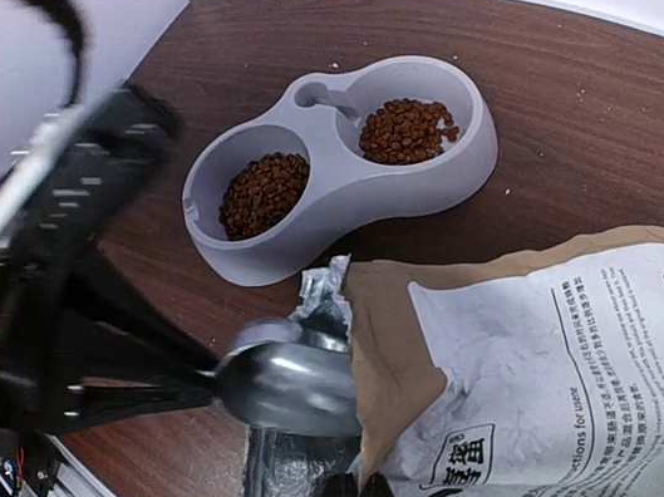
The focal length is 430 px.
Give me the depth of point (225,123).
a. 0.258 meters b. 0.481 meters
b.
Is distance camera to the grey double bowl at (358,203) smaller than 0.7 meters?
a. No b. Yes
b.
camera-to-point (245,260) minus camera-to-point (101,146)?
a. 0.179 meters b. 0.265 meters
b.
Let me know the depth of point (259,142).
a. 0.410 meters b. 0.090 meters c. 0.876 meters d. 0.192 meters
a.
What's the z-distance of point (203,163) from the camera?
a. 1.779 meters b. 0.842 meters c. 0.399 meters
c.
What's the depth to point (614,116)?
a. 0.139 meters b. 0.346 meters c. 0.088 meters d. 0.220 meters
b.
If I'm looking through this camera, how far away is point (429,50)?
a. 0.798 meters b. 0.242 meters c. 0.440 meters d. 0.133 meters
c.
